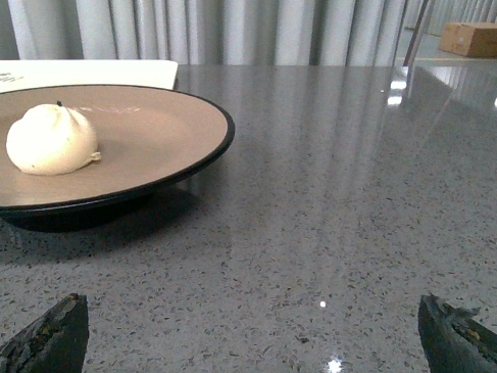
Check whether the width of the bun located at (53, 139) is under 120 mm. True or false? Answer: True
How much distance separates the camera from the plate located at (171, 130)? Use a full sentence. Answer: The camera is separated from the plate located at (171, 130) by 315 mm.
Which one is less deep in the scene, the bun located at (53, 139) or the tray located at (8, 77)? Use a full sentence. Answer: In this photo, of the bun located at (53, 139) and the tray located at (8, 77), the one closer to the camera is the bun.
